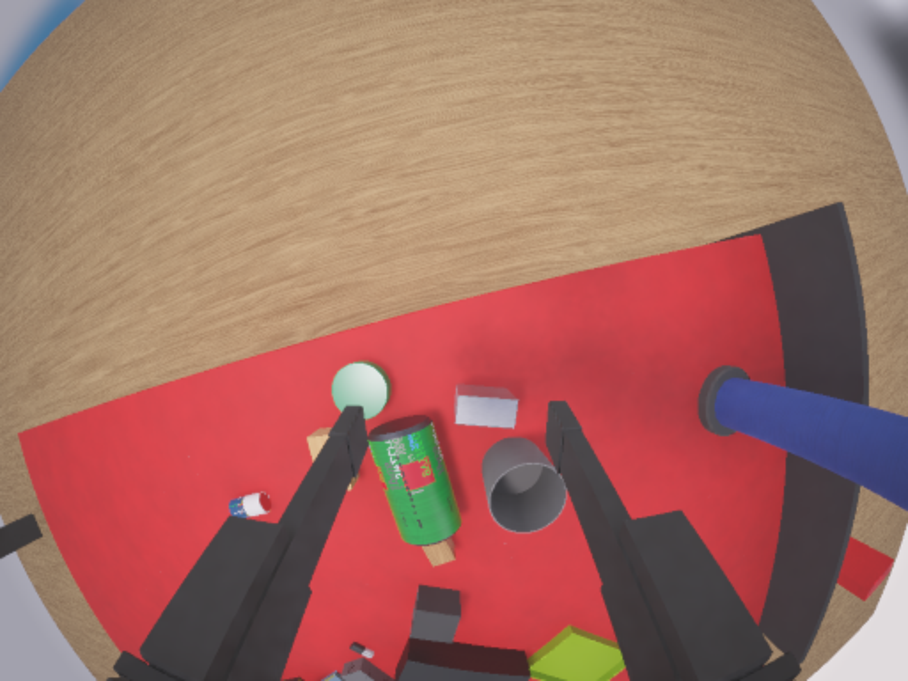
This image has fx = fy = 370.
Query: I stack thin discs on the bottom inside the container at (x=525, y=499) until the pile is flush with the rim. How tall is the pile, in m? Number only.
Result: 0.082
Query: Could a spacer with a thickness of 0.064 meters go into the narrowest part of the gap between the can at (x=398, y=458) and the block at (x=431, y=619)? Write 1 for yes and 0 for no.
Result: 1
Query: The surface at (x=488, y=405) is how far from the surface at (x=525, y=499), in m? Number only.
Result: 0.134
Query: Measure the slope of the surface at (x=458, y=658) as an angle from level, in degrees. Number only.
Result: 90
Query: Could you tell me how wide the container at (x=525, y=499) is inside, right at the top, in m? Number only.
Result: 0.068
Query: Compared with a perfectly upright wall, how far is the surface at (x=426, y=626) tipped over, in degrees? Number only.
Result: 90
